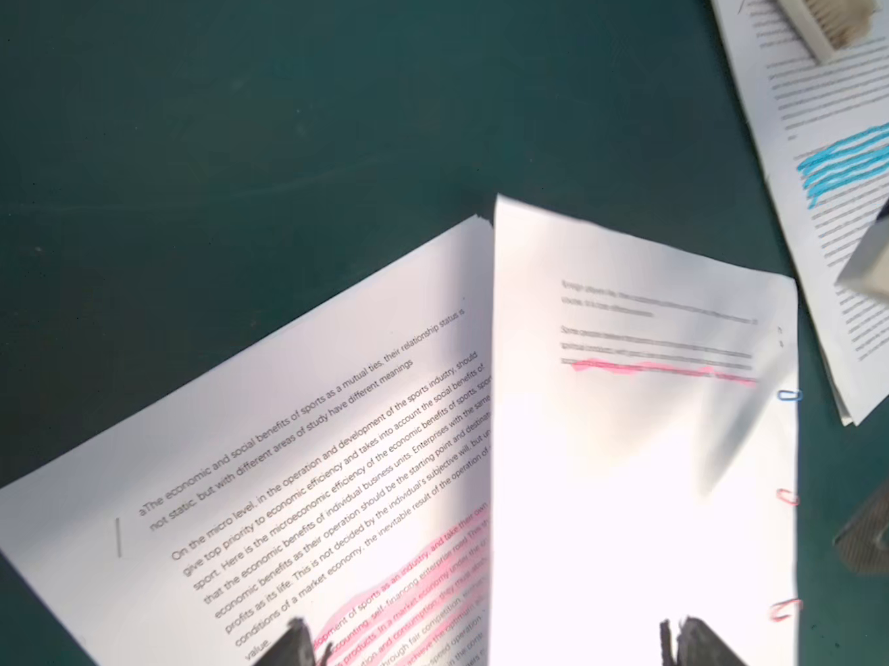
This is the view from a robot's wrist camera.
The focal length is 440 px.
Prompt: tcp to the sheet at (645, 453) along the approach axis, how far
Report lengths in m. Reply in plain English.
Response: In the gripper's forward direction, the gap from the tips to the sheet at (645, 453) measures 0.131 m.

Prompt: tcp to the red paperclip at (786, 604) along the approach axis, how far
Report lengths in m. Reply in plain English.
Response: In the gripper's forward direction, the gap from the tips to the red paperclip at (786, 604) measures 0.119 m.

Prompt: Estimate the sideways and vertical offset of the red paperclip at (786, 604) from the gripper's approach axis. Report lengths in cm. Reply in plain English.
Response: Aligning the claw with the red paperclip at (786, 604) in the end effector's frame takes 17.6 cm to the right and 14.5 cm down.

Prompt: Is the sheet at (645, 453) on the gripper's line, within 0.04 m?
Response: no

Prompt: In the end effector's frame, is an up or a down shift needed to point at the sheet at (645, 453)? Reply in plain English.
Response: To aim directly at the sheet at (645, 453), the end effector must shift, in its own frame, down.

